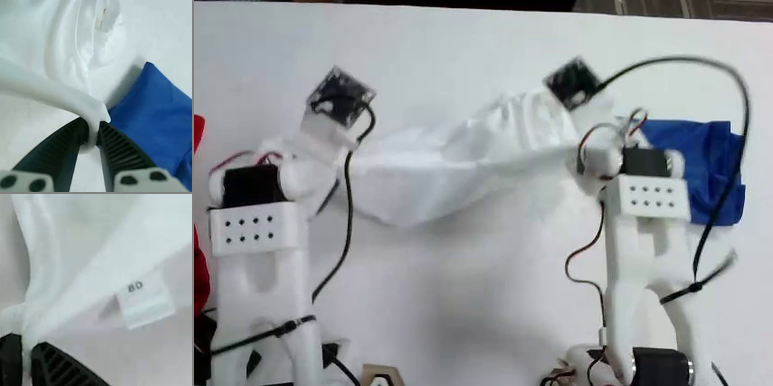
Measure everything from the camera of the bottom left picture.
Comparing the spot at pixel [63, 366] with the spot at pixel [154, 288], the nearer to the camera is the spot at pixel [63, 366].
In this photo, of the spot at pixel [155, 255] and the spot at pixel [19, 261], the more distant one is the spot at pixel [19, 261].
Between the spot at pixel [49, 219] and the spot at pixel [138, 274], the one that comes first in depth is the spot at pixel [138, 274].
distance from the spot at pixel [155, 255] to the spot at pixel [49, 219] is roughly 9.0 centimetres
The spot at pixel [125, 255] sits 15.8 centimetres from the camera.
